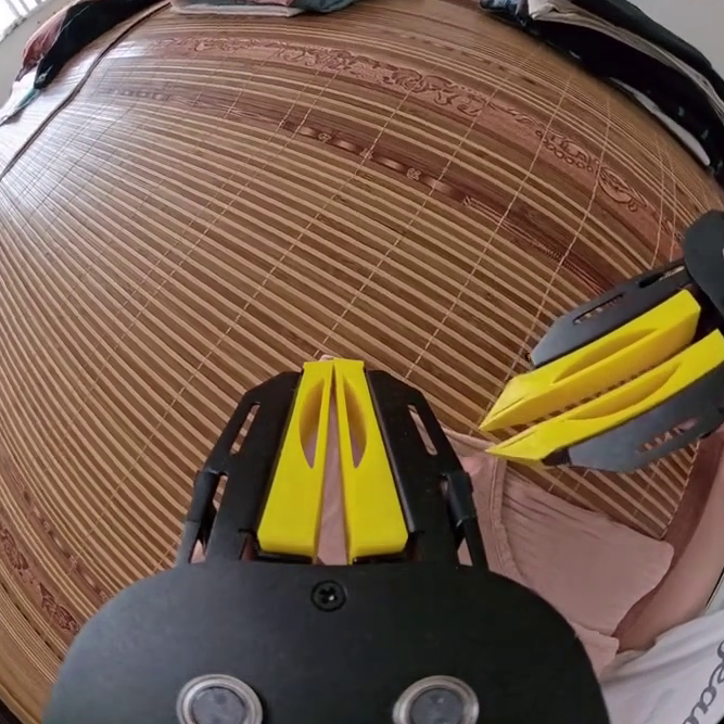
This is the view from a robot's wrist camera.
**Question:** Which one's further back, pixel x=71, y=462 or pixel x=470, y=138?
**Answer:** pixel x=470, y=138

**Question:** What is the distance between the camera and pixel x=83, y=180?
**Answer:** roughly 25.5 centimeters

**Question:** From this vantage point, how far off is pixel x=385, y=305?
**Answer:** roughly 23.1 centimeters

